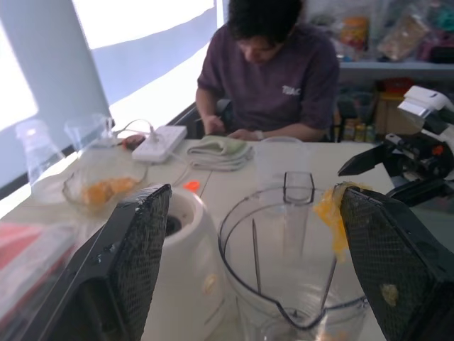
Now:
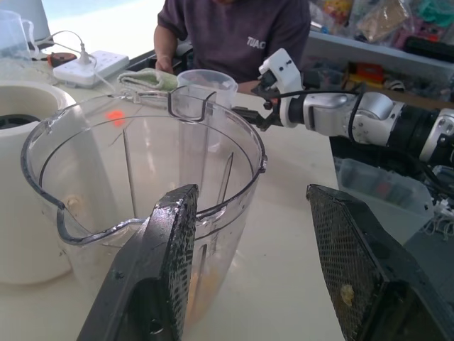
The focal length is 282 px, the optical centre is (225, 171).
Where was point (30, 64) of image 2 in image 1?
[111, 150]
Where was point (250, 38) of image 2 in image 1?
[285, 87]
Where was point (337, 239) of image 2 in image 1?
on the gripper
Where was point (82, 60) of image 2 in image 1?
[151, 139]
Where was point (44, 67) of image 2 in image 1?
[121, 151]
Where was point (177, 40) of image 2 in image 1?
[216, 98]
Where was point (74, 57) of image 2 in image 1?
[144, 138]
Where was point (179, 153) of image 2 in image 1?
[294, 229]
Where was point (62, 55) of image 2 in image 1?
[133, 137]
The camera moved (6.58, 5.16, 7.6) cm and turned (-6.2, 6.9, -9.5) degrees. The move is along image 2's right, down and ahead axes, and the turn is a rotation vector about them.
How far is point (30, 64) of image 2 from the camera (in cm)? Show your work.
Same point in image 1: (111, 150)
Lens distortion: small
With the camera's turn undone = (111, 150) rotated by (6.2, -6.9, 9.5) degrees = (75, 94)
Disparity in x = 75 − 30 = 45 px
Pixels from centre = 75 − 225 = -150 px
Depth = (focal length × move right − pixels from centre × move ahead) / disparity = (282 × 6.58 − (-150) × 7.6) / 45 = (1855.56 − (-1140)) / 45 = 2995.56 / 45 = 66.6 cm
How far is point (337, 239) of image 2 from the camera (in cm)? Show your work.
Same point in image 1: it moves with the camera, so can't triangulate
Depth by eye ≈ 7.8 cm
